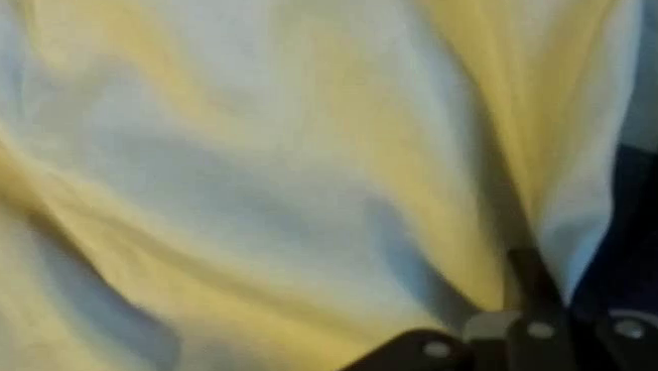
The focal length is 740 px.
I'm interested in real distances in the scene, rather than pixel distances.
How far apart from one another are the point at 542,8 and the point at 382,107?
0.044 metres

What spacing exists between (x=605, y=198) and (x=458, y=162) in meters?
0.037

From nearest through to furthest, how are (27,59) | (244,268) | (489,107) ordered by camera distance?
(489,107), (244,268), (27,59)

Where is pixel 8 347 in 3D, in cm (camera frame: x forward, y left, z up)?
(21.8, 9.0, -4.6)

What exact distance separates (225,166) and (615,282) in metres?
0.101

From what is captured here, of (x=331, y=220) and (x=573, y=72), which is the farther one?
(x=331, y=220)

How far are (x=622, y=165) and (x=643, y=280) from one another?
2.9cm

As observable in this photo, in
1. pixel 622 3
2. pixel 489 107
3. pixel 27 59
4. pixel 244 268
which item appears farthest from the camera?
pixel 27 59

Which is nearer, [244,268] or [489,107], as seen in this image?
[489,107]

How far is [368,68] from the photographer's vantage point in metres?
0.178

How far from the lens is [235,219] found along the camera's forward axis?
0.192 metres

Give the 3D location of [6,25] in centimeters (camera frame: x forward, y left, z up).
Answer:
(21.5, 8.7, 4.3)

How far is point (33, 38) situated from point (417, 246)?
4.69 inches

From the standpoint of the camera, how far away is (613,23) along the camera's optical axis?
14.4 cm

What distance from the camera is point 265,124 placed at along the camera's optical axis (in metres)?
0.192

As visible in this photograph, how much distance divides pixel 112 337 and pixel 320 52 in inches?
3.81

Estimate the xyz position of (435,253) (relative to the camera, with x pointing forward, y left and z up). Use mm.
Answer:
(176, -26, -16)

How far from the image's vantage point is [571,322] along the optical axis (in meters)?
0.131

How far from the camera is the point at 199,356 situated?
201 mm

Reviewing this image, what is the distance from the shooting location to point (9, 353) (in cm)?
21.7

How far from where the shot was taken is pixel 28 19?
0.212 meters

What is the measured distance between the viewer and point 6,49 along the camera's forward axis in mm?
214

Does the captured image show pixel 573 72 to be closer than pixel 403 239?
Yes
